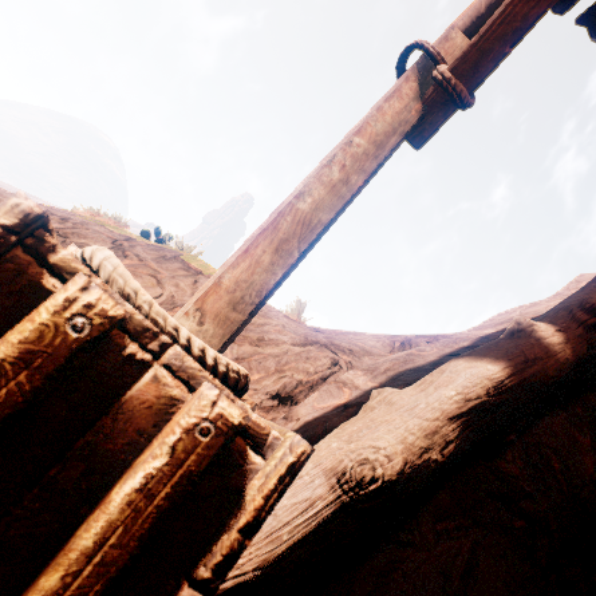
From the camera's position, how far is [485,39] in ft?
6.74

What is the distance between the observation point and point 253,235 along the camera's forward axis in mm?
1994

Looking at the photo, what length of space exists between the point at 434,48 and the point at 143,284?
3188 mm

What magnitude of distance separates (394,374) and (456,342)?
22.4 inches

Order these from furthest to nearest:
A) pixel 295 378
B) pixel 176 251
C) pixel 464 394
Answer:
pixel 176 251, pixel 295 378, pixel 464 394

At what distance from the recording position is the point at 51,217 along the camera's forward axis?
14.8 ft

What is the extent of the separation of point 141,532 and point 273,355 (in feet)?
11.6

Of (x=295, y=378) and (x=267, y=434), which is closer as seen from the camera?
(x=267, y=434)

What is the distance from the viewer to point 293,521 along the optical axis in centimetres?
152

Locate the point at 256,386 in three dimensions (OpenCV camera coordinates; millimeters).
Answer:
(-348, 773, 3824)

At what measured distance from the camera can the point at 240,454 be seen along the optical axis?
0.82 meters

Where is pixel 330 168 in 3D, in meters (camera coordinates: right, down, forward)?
(0.17, -0.64, 2.10)

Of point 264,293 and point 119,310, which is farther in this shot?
point 264,293

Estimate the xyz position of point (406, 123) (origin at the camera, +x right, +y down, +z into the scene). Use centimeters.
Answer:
(58, -93, 222)

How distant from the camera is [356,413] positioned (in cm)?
214

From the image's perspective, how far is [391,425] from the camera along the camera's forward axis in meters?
1.73

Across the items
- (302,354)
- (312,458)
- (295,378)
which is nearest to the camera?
(312,458)

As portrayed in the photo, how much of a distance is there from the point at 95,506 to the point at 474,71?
241cm

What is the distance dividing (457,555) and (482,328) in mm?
1563

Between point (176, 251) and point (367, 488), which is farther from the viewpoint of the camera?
point (176, 251)

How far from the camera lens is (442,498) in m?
1.97

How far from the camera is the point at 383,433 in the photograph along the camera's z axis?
66.4 inches

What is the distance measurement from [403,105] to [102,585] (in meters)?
2.31
